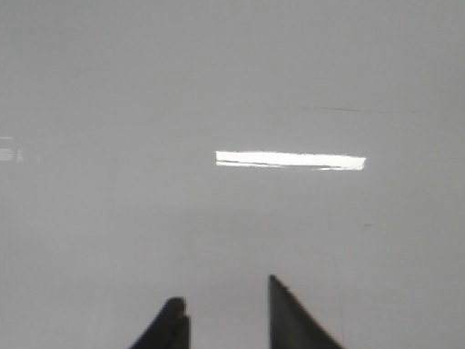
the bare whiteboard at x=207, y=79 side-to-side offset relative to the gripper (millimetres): left by 19
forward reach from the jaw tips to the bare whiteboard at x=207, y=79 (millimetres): 309
